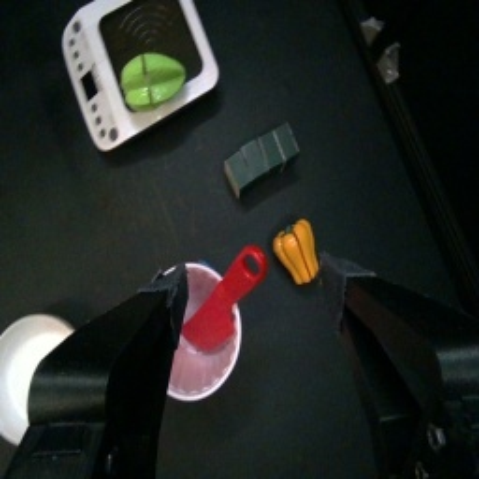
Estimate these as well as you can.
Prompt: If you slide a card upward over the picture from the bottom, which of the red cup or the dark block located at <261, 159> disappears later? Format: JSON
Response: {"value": "the dark block"}

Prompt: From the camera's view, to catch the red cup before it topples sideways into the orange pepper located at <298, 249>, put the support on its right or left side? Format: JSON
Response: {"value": "right"}

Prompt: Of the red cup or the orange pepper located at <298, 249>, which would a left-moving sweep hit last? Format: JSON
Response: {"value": "the red cup"}

